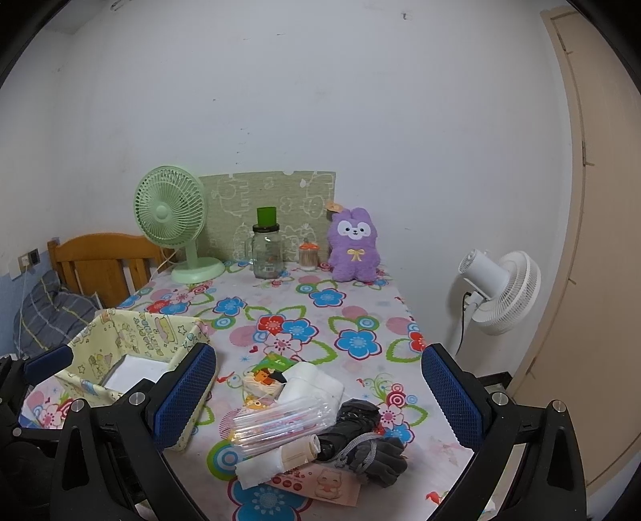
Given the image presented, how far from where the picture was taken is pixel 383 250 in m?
0.770

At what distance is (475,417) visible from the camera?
0.059m

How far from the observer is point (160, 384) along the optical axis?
0.071m

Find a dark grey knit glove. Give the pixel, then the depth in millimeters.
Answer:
(369, 445), 197 millimeters

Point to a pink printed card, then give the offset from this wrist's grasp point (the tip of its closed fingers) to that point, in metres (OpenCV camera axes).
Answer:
(321, 485), offset (0.001, 0.168, 0.046)

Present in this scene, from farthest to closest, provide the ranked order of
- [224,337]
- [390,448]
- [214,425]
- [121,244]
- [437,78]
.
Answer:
[121,244], [437,78], [224,337], [214,425], [390,448]

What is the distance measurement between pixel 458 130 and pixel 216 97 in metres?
0.784

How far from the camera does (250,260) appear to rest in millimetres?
782

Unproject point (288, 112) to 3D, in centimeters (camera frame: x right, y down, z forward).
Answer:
(-8.8, -47.8, 61.3)

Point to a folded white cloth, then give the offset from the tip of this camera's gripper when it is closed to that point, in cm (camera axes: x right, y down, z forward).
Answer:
[313, 385], offset (-0.8, 10.1, 15.6)

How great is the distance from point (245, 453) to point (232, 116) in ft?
2.660

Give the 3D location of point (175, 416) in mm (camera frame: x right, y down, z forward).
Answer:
(-51, 50, 66)

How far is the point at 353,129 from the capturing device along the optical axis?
63.1cm

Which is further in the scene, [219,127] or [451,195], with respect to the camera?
[451,195]

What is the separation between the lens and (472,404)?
6.4 centimetres

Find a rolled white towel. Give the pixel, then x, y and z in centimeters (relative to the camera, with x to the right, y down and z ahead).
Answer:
(277,461), at (-3.8, 17.2, 17.8)

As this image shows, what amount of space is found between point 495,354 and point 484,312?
0.588 meters

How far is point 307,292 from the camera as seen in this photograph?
0.583 metres

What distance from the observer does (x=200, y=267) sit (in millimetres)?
668

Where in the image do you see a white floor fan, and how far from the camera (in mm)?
(497, 293), 600 mm

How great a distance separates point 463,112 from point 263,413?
94.4cm

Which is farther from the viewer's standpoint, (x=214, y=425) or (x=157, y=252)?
(x=157, y=252)

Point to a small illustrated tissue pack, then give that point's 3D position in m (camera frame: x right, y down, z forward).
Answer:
(263, 381), at (-0.072, 0.138, 0.293)
